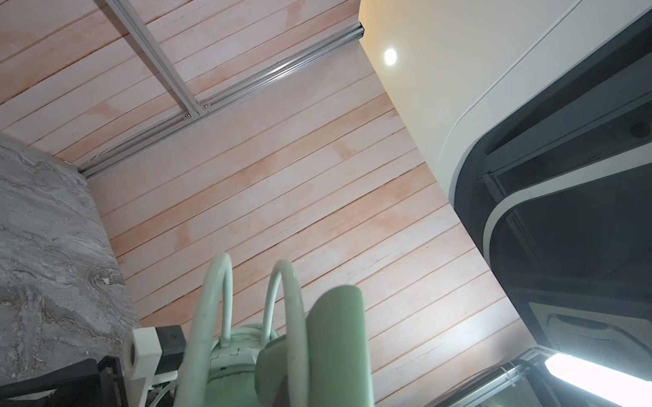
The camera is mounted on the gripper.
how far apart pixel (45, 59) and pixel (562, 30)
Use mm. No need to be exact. Taking depth into account, pixel (45, 59) and pixel (562, 30) are 1985 millimetres apart.
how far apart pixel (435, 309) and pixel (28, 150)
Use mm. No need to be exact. Taking depth into account, pixel (435, 309) and pixel (28, 150) are 1104 millimetres apart.
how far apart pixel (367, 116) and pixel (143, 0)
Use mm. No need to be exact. Taking depth into account, pixel (367, 116) and pixel (143, 0) are 627 millimetres apart.
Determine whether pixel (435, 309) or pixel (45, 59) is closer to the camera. Between pixel (435, 309) and pixel (45, 59), the one that comes first in depth is pixel (45, 59).
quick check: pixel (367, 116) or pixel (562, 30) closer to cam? Of pixel (367, 116) and pixel (562, 30), the one in front from the camera's view is pixel (367, 116).
